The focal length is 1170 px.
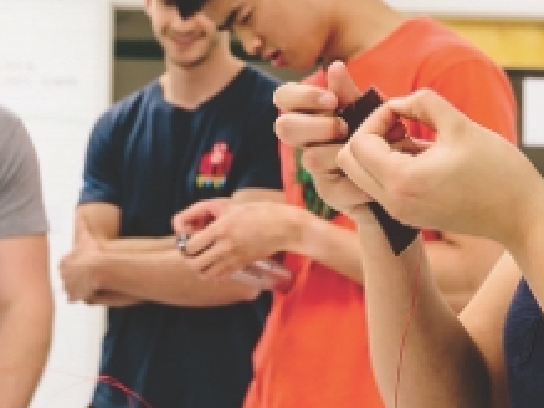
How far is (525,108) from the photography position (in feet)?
17.4

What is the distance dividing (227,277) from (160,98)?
772 mm

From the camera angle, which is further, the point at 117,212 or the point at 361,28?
the point at 117,212

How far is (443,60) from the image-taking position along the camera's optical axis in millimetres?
1682

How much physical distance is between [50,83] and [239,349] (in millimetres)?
2919

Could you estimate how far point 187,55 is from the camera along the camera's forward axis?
2.44 meters

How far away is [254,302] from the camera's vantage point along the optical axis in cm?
240

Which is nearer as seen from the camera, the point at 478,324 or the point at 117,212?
the point at 478,324

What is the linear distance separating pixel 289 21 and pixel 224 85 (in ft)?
1.97

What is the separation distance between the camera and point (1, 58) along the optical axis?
4960 millimetres

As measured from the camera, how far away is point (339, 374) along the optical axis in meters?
1.72

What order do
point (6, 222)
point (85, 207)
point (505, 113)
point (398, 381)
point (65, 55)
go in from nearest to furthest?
point (398, 381)
point (505, 113)
point (6, 222)
point (85, 207)
point (65, 55)

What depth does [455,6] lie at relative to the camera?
17.0 feet

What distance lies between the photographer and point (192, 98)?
97.3 inches

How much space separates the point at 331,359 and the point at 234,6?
59 centimetres

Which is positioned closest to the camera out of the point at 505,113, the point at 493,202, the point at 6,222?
the point at 493,202

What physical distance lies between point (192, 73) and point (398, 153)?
1630 mm

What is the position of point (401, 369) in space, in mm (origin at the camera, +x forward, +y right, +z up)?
(1045, 115, -146)

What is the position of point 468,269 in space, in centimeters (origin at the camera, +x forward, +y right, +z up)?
(165, 28, -9)

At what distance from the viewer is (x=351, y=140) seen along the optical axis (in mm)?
924

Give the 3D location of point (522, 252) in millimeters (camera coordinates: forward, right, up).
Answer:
(801, 172, -33)

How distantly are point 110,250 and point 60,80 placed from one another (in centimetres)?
284
